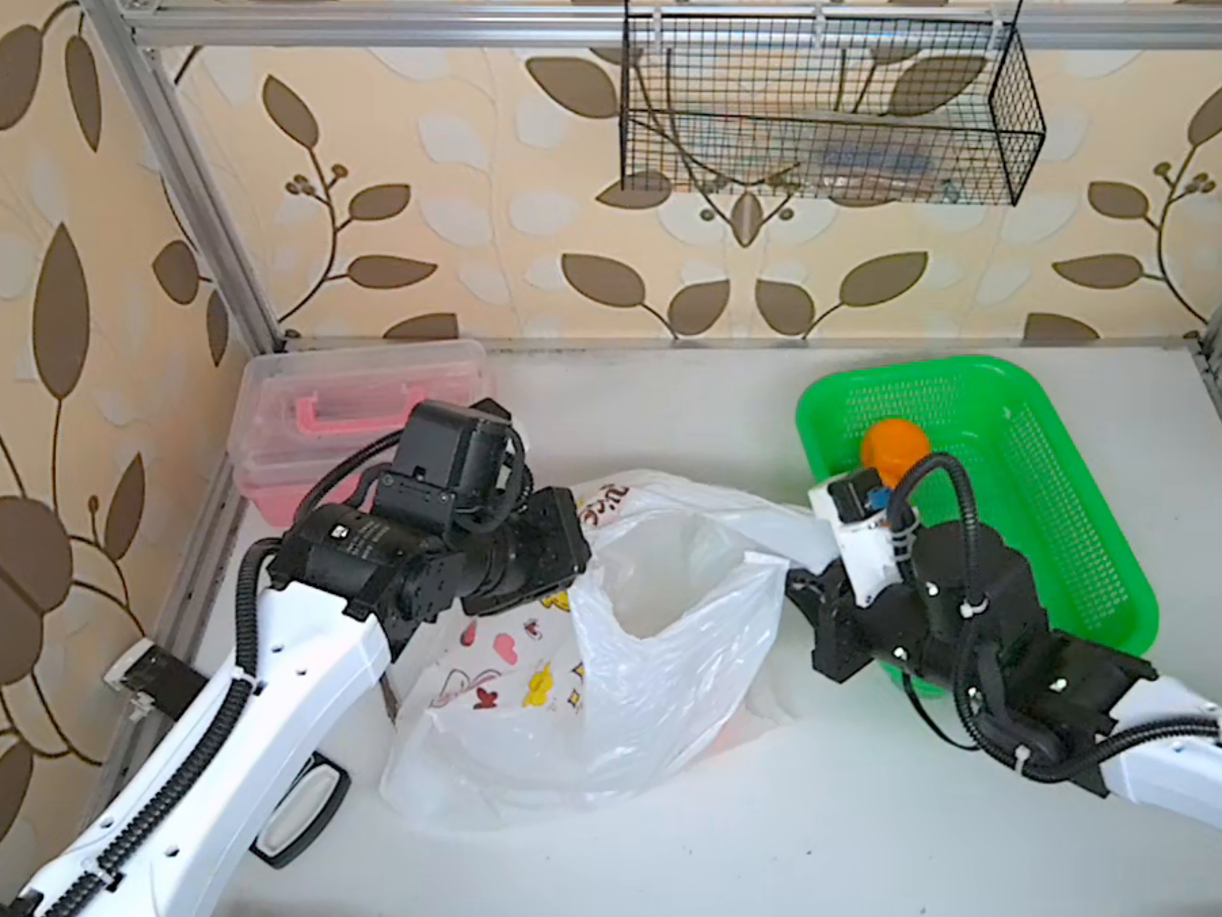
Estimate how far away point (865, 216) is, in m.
1.129
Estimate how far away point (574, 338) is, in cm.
126.0
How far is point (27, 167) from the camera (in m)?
0.849
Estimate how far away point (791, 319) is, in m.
1.248
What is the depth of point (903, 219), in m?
1.135
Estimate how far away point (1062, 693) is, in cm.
59.8
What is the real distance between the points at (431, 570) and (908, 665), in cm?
33.0
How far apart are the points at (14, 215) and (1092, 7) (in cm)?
97.0
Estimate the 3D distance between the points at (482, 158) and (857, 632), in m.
0.662
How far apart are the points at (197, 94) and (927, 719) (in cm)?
92.4
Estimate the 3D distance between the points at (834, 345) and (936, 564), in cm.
67.0
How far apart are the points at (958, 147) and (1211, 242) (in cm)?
39.9
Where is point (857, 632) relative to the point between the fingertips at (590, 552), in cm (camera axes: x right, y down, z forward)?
19.6, 4.8, -7.8
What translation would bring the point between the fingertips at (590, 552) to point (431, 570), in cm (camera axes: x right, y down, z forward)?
-6.5, -1.6, -24.1
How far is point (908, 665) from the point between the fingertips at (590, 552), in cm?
25.8
